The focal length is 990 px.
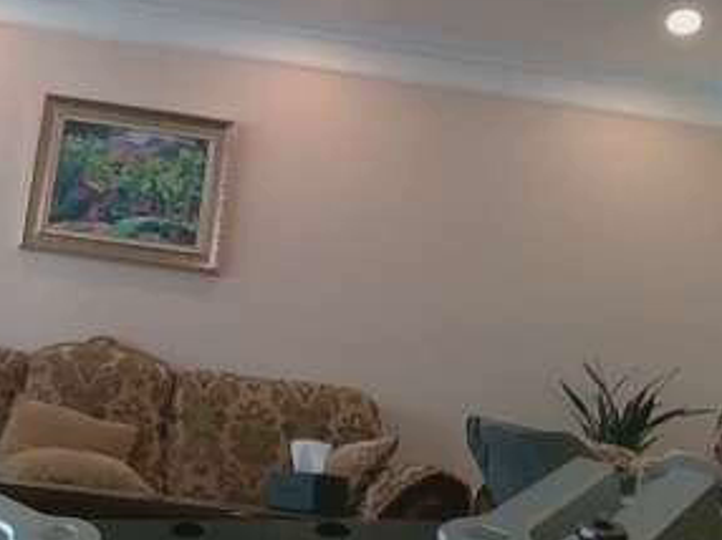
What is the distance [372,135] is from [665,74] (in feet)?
4.55

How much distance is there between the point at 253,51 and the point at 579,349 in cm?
183.5

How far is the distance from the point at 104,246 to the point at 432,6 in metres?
1.66

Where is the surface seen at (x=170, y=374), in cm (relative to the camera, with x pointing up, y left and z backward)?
(-38.6, 70.1, -359.8)

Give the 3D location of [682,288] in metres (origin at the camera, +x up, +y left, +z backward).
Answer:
(-0.072, -1.337, -4.478)

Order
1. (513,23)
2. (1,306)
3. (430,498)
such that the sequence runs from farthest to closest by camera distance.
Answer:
(513,23) → (1,306) → (430,498)

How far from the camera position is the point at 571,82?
4.56 metres

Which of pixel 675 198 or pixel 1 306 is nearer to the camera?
pixel 1 306

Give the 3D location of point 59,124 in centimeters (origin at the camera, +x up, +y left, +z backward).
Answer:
(59.1, 122.5, -387.4)

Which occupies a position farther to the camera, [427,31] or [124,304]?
[427,31]

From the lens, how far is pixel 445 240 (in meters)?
4.24

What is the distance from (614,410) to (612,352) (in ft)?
1.16

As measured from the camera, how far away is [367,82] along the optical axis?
14.110 feet

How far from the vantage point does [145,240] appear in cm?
388.9

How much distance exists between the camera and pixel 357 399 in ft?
12.17

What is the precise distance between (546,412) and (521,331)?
1.612ft

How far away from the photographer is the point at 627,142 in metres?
4.57

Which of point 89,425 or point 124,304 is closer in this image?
point 89,425

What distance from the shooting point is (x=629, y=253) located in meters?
4.45

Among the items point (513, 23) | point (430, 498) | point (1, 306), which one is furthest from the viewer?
point (513, 23)

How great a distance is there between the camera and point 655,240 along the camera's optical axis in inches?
177.12

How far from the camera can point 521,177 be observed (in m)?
4.39

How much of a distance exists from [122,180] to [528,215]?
5.654 ft
